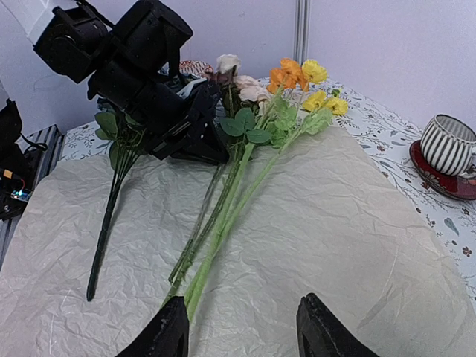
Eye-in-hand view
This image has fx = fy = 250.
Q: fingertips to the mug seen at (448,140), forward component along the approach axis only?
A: About 218 mm.
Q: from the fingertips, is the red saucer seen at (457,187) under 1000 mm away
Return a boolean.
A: True
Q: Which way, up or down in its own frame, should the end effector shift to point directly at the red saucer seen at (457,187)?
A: Down.
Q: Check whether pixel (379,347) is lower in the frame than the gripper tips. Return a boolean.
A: True.
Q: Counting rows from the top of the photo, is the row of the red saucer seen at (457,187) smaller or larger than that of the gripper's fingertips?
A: Smaller.
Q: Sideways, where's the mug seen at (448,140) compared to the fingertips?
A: Right by 313 mm.
